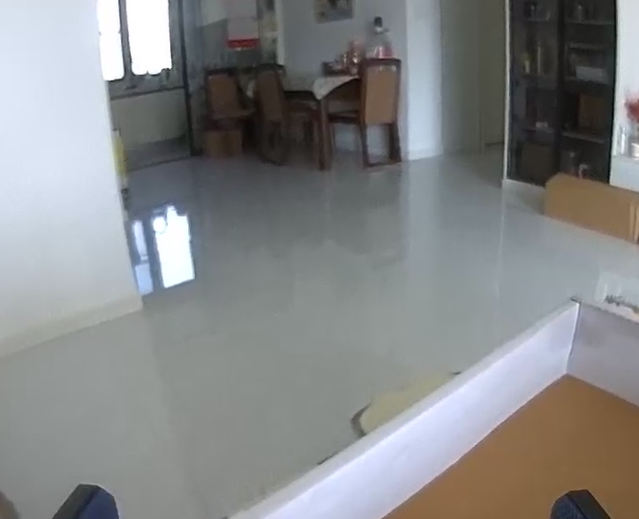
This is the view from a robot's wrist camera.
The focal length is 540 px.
> In this image, which is closer: the spot at pixel (523, 218) or the spot at pixel (438, 20)? Return JSON.
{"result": "spot at pixel (523, 218)"}
> Farther one, the spot at pixel (589, 139) or the spot at pixel (26, 69)? Return JSON.
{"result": "spot at pixel (589, 139)"}
> the spot at pixel (476, 263) or the spot at pixel (289, 507) nearer to camera
Return JSON.
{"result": "spot at pixel (289, 507)"}
> depth from camera for the spot at pixel (419, 160)
I need it in meters. Return JSON.
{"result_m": 4.59}
